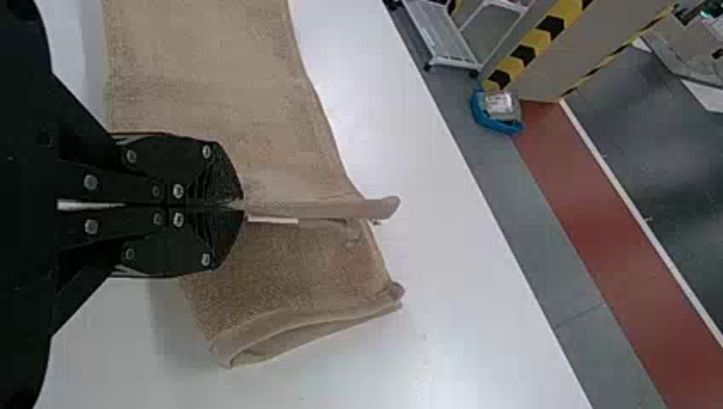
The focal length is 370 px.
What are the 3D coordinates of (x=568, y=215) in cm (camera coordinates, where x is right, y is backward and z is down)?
(111.6, -203.9, 7.0)

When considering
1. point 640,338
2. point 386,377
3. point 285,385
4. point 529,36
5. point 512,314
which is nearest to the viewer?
point 285,385

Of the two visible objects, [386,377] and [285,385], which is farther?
[386,377]

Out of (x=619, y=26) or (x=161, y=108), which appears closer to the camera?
(x=161, y=108)

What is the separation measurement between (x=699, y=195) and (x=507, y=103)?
246.0 centimetres

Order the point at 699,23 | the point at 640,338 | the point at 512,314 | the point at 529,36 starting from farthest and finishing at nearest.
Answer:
the point at 699,23
the point at 529,36
the point at 640,338
the point at 512,314

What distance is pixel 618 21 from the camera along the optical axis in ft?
6.737

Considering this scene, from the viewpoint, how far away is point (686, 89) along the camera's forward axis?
505.4 cm

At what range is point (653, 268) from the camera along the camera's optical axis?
7.177ft

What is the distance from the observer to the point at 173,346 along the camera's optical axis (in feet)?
0.756

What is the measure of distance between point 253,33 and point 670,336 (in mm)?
2448

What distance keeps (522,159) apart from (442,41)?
847 millimetres

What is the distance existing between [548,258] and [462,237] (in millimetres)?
1574

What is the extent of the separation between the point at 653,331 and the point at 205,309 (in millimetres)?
2327

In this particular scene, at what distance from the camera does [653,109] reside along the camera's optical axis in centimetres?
385.9

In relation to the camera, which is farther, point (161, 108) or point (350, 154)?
point (350, 154)

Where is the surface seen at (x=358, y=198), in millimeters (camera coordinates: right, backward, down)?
(-8, -351, -4)

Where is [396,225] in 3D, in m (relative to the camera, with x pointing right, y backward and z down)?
(0.029, -0.363, 0.022)

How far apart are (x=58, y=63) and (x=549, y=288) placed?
179.6cm

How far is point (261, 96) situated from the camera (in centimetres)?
35.7

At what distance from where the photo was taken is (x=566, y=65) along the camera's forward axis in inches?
90.09

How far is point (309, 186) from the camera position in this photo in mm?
329

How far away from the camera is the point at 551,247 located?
5.929 ft
